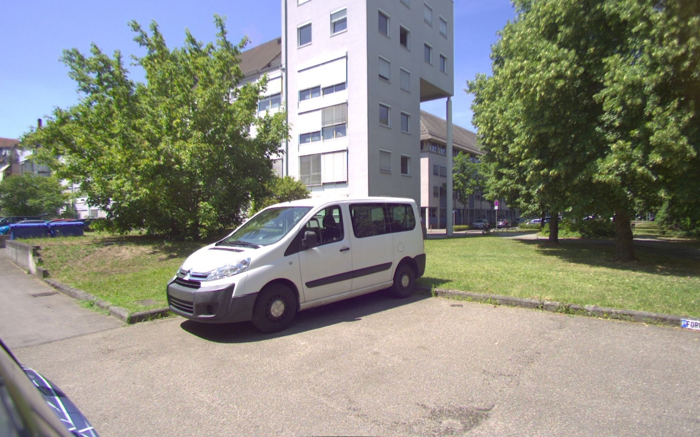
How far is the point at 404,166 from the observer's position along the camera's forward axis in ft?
93.1

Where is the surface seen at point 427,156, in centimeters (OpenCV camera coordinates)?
(1135, -815, 5004)

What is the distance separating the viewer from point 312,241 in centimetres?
524

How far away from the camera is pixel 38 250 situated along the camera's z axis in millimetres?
11054

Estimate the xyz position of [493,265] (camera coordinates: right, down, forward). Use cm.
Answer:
(446, 141, 1087)

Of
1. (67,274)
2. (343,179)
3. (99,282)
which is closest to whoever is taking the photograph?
(99,282)

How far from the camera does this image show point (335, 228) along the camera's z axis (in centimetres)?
589

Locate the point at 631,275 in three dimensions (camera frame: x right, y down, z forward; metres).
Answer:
(6.64, 1.32, 8.41)

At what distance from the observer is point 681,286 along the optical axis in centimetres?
705

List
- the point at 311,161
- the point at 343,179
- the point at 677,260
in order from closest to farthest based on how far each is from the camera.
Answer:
the point at 677,260
the point at 343,179
the point at 311,161

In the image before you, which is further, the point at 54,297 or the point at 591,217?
the point at 591,217

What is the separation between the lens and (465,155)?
5046 cm

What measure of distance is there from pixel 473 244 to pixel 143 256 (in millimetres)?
15806

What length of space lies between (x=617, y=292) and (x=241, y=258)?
21.5ft

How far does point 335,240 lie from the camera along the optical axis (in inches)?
227

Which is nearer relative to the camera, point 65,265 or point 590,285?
point 590,285

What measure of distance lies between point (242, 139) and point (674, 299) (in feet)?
38.0

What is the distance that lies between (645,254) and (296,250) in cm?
1467

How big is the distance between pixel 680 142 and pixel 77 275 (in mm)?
14542

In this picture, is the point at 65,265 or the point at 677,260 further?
the point at 677,260

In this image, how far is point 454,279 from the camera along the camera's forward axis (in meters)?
8.03

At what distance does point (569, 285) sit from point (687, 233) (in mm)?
26010

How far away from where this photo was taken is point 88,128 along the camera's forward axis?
1373cm
